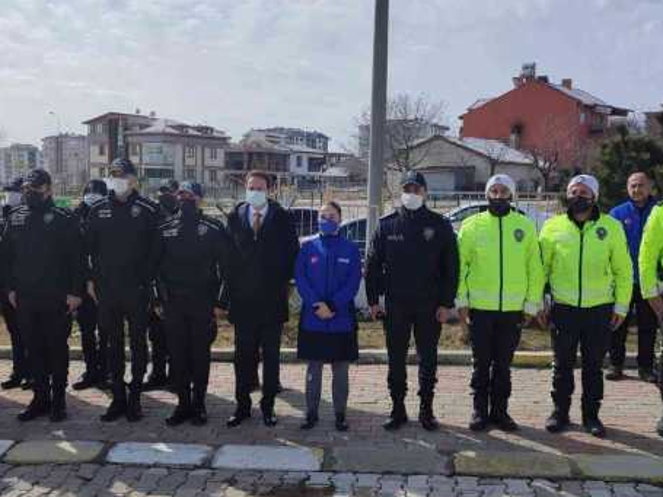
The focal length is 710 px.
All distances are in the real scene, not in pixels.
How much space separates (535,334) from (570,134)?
4095 cm

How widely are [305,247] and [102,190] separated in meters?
3.50

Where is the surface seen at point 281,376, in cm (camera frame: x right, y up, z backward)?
(-55, -141, -784)

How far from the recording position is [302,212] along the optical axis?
14724mm

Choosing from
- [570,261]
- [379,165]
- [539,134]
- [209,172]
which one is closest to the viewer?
[570,261]

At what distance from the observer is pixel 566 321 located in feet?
19.7

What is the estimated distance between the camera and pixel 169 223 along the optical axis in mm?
6187

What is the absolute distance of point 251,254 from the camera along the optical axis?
6083mm

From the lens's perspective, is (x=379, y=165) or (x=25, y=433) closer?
(x=25, y=433)

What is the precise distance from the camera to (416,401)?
6.97m

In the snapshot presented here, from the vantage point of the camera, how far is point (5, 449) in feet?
18.3

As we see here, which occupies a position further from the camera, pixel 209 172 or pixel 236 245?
pixel 209 172

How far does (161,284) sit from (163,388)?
1630 mm

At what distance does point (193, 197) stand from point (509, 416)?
3.38m

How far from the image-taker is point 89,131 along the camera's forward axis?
7646 cm

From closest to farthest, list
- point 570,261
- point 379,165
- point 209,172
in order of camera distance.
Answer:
point 570,261 → point 379,165 → point 209,172

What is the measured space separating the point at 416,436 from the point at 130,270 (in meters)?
2.83

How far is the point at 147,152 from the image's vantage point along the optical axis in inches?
2614

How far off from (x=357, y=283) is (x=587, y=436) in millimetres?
2272

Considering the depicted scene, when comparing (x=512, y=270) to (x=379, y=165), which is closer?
(x=512, y=270)

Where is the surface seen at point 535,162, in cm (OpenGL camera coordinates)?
(1215, 513, -4286)

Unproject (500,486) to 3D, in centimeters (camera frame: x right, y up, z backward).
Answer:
(117, -165, -500)

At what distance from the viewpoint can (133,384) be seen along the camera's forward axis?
20.8 feet
